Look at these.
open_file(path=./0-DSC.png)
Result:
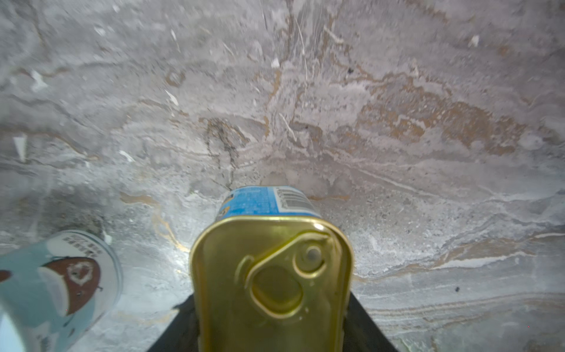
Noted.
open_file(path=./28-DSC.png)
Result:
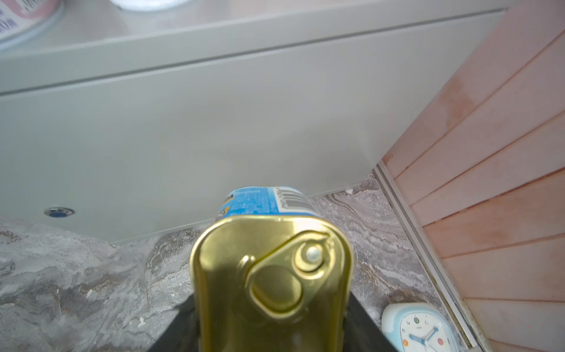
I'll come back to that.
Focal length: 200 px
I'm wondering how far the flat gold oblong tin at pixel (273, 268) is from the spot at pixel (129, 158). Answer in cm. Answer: 20.3 cm
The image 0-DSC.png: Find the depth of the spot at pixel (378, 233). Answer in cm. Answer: 15.2 cm
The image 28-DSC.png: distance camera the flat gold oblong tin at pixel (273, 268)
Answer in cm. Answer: 6.2 cm
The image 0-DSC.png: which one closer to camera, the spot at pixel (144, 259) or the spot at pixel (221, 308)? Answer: the spot at pixel (221, 308)
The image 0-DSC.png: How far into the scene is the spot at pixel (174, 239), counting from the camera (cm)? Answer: 15.6 cm
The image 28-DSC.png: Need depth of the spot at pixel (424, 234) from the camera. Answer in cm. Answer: 42.7 cm
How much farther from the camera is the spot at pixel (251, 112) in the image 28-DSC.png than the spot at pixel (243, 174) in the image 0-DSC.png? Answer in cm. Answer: 3.7 cm
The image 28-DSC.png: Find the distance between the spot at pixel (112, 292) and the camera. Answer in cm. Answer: 36.6 cm
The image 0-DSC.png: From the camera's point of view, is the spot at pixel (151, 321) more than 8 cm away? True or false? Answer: true
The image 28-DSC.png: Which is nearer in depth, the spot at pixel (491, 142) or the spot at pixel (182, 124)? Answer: the spot at pixel (182, 124)
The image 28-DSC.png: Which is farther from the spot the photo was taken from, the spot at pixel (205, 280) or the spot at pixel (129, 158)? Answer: the spot at pixel (129, 158)
